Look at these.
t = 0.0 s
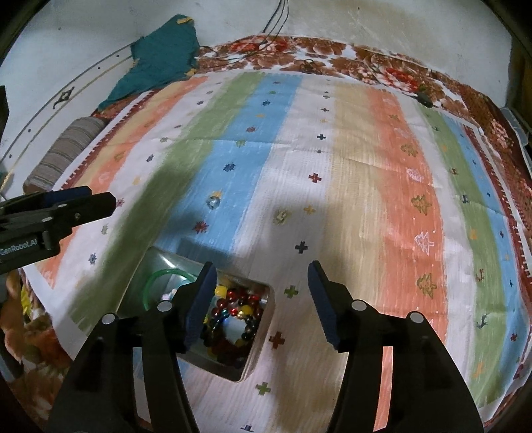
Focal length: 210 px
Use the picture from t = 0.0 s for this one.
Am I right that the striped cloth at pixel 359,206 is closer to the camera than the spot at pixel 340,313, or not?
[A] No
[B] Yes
A
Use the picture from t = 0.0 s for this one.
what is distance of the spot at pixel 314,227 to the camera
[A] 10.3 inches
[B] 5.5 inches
A
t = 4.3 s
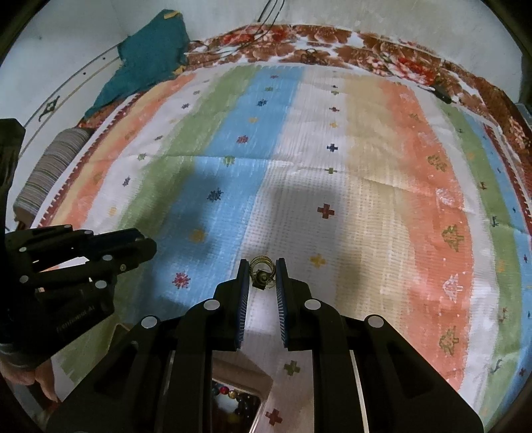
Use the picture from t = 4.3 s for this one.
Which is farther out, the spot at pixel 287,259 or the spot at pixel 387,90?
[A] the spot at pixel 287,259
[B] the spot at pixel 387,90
B
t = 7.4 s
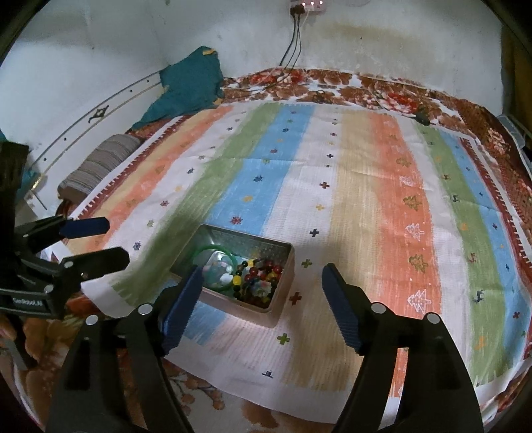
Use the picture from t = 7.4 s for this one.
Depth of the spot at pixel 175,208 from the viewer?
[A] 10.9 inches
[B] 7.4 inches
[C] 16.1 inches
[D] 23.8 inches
C
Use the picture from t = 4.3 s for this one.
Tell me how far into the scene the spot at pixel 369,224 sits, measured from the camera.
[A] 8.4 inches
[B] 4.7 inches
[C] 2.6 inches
A
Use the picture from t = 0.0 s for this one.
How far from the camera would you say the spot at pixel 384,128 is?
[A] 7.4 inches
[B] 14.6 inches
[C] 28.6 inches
B
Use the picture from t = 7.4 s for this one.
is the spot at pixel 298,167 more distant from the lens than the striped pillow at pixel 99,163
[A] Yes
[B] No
B
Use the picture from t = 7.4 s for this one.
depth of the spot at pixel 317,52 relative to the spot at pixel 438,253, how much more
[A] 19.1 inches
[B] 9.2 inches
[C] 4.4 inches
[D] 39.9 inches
A
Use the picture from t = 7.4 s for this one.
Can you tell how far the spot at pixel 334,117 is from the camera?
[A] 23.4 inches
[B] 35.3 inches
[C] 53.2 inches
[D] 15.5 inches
A
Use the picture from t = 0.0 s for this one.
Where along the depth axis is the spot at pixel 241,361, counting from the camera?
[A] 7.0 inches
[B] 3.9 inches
A
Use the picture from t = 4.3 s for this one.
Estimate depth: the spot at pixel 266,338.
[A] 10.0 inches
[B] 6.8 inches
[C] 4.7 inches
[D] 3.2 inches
B
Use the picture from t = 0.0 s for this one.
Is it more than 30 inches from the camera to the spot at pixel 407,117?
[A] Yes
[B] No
B
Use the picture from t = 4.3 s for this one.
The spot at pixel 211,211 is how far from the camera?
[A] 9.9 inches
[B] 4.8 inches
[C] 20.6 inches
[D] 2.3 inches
A
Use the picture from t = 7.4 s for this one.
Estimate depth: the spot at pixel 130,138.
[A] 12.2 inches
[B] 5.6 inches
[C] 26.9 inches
C
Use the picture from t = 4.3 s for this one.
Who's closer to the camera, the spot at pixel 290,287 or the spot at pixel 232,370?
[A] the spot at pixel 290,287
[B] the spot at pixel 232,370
A
